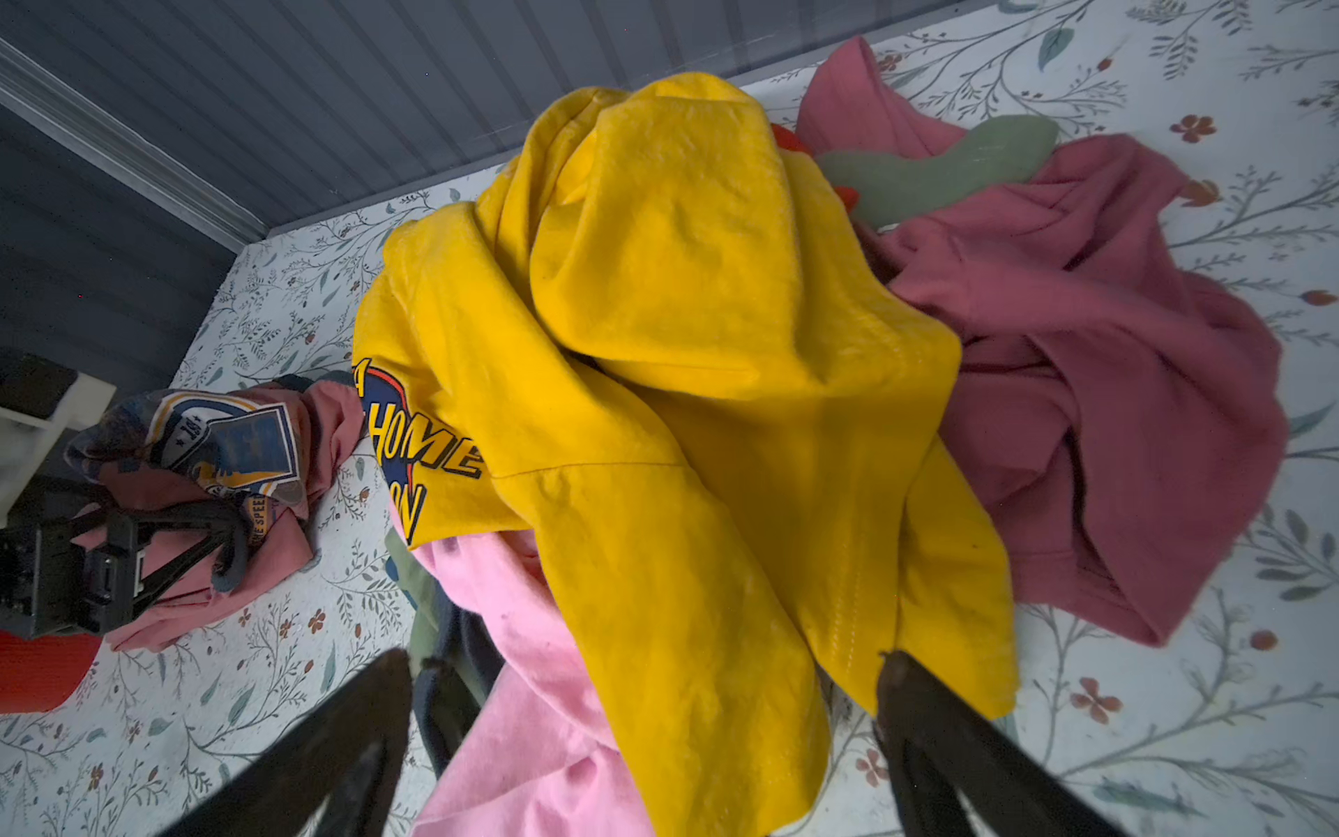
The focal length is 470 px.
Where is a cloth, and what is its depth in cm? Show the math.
Location: (662, 344)
Opposite edges: (552, 591), (906, 305)
Size in pixels = √((906 − 552)² + (591 − 305)²) = 455 px
Real size ≈ 16.4 cm
Depth = focal length × real size ÷ size in pixels = 470 × 16.4 ÷ 455 = 16.9 cm
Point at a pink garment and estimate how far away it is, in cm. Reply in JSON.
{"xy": [1113, 431], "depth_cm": 16.5}
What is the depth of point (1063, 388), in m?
0.165
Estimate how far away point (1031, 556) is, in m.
0.179
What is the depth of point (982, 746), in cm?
7.0
